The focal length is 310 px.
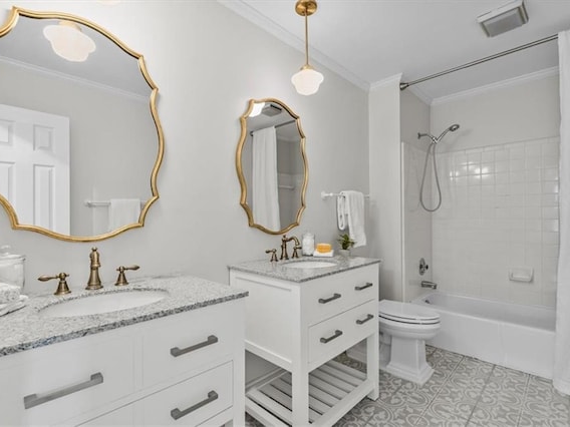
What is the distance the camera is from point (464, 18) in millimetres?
2092

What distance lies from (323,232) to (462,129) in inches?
80.4

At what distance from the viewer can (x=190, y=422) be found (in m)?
1.02

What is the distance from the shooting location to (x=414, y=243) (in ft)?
10.1

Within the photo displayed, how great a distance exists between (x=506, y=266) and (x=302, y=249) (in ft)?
7.19

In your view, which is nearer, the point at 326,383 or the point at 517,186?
the point at 326,383

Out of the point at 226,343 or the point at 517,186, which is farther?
the point at 517,186

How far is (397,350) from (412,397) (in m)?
0.35

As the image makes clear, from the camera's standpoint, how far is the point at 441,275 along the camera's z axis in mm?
3425

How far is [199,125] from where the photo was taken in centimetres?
164

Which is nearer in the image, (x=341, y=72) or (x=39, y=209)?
(x=39, y=209)

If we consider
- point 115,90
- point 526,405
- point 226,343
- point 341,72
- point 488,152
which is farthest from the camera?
point 488,152

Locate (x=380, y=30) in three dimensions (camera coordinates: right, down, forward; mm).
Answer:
(655, -1259, 2175)

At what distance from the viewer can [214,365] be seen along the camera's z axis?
1.08m

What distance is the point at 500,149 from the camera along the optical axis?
312 centimetres

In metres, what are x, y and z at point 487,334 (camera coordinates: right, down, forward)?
(1.57, 0.94, 2.49)

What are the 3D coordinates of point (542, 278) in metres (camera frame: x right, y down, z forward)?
(2.29, 0.58, 2.89)

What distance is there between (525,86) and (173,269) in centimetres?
345

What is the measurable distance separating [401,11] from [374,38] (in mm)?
294

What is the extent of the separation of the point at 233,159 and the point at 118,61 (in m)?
0.72

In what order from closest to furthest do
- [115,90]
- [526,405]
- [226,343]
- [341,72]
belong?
1. [226,343]
2. [115,90]
3. [526,405]
4. [341,72]

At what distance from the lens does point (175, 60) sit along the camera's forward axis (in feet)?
5.10

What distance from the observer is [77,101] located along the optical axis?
125 cm
